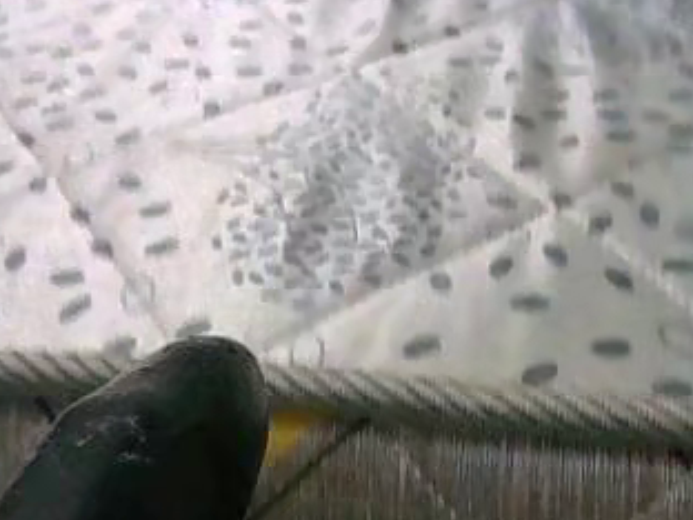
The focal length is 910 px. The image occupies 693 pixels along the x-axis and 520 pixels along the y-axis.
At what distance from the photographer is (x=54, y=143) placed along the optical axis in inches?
11.01

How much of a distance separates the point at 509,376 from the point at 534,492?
24 mm

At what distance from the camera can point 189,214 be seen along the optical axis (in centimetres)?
24.3

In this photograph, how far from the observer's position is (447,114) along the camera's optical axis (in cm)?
26.7

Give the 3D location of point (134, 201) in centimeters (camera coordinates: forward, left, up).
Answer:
(25.2, 5.5, 1.5)

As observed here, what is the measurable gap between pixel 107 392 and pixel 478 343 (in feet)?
0.397

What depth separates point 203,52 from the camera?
1.034 feet

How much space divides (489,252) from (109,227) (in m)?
0.098

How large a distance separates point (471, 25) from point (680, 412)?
0.586ft

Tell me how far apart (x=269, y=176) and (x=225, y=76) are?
6.1 centimetres

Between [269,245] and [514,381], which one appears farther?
[269,245]

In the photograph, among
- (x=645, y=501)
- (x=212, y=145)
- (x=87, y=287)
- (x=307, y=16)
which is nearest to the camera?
(x=645, y=501)

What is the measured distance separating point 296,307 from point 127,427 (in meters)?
0.135

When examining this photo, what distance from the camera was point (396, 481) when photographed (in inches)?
7.26

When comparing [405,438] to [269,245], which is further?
[269,245]

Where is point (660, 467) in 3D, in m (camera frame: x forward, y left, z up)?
(0.170, -0.062, -0.041)

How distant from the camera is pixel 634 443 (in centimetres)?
17.2

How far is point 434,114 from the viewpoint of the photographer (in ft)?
0.879

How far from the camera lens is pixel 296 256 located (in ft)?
0.736

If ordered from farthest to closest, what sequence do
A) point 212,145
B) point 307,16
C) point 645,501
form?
point 307,16
point 212,145
point 645,501

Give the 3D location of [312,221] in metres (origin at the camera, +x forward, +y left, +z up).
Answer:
(0.235, 0.008, 0.010)

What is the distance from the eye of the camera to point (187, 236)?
0.776ft

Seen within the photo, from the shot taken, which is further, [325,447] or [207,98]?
[207,98]
